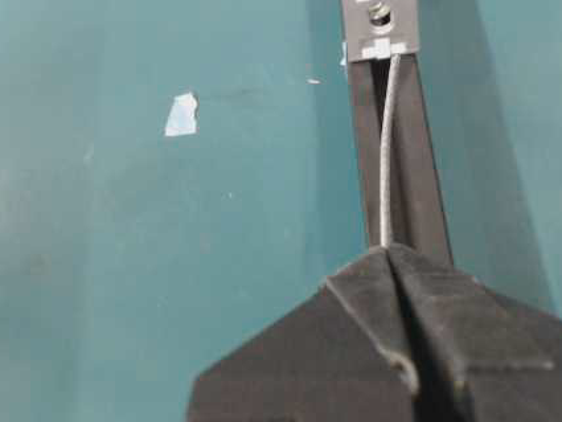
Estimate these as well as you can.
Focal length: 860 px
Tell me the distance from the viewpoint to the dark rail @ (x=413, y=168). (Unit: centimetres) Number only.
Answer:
21.7
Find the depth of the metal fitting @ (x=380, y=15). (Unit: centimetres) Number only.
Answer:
22.9
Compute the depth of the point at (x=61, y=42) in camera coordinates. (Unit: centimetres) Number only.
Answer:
32.8
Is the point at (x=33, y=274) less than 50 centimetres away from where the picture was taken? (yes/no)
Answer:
yes
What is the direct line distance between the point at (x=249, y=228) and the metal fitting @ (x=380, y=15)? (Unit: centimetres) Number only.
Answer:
7.5
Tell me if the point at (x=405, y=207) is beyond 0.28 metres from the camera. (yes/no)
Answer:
no
